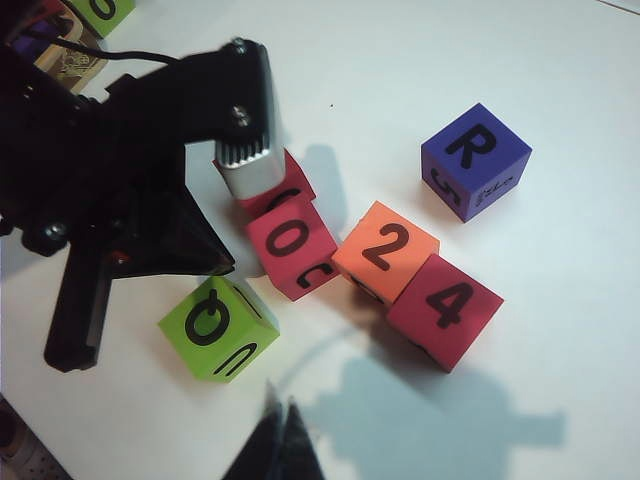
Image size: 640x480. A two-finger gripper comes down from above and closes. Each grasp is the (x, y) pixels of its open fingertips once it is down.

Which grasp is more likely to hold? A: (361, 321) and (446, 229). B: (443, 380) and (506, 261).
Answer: A

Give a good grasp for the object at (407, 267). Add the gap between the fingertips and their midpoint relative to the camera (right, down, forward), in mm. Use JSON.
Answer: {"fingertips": [[353, 305], [398, 208]], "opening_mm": 79, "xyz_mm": [36, 12, 324]}

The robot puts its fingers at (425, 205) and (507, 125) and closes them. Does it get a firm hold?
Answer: Yes

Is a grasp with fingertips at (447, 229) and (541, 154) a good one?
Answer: Yes

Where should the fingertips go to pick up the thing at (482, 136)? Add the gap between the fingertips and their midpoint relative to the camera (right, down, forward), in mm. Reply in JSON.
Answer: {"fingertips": [[435, 131], [500, 218]], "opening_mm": 84, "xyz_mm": [102, -48, 332]}

